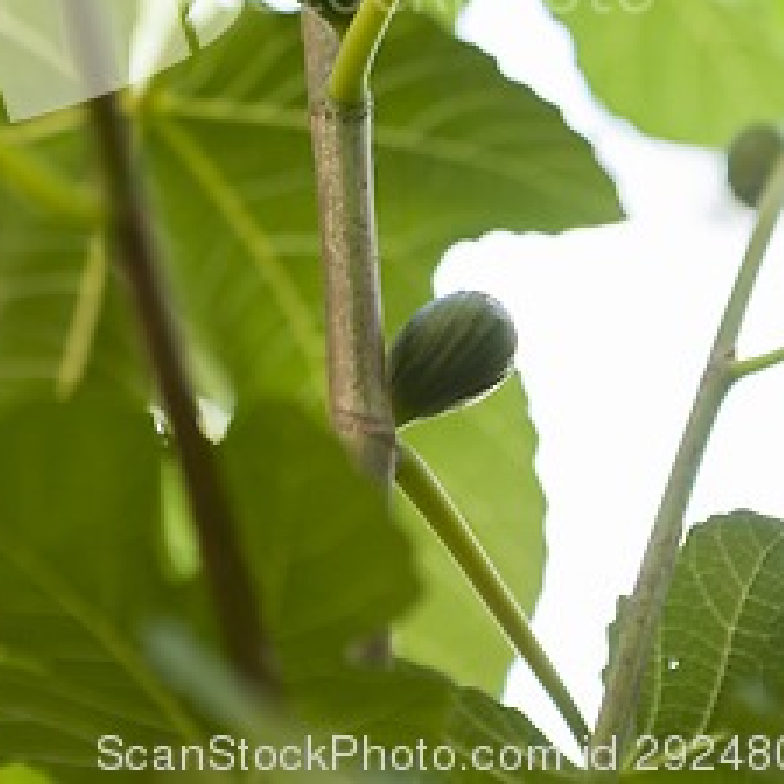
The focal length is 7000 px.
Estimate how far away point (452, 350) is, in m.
1.258
